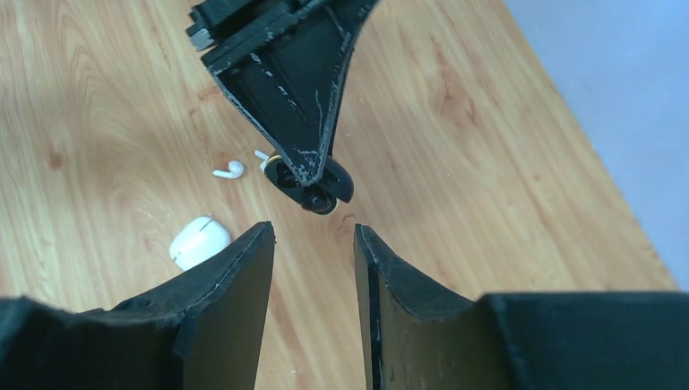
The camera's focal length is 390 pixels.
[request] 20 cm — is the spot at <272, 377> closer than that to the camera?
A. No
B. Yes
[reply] A
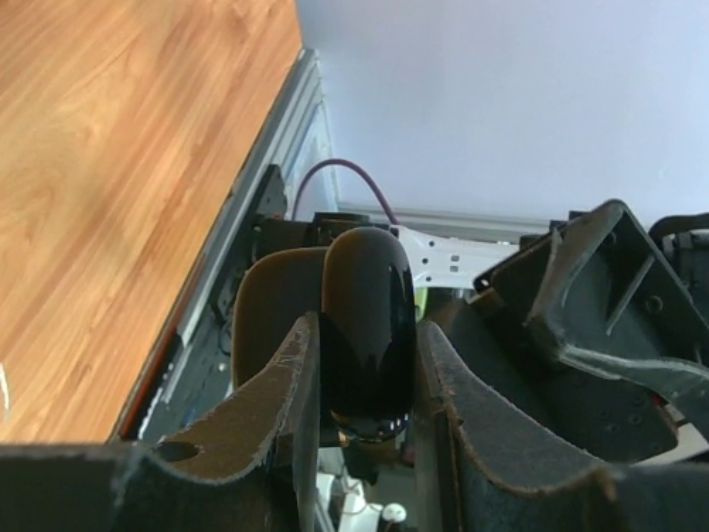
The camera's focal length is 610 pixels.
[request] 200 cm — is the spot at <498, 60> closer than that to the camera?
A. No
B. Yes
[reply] B
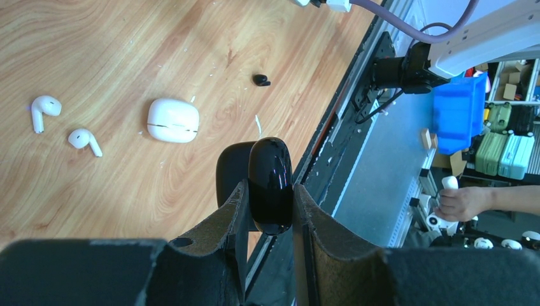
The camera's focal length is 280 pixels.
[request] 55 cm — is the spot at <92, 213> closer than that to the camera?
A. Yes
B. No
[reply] A
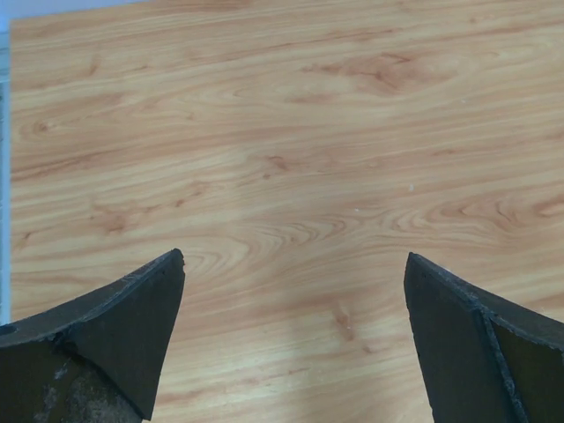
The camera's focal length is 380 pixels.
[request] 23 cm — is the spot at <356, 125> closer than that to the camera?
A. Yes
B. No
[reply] B
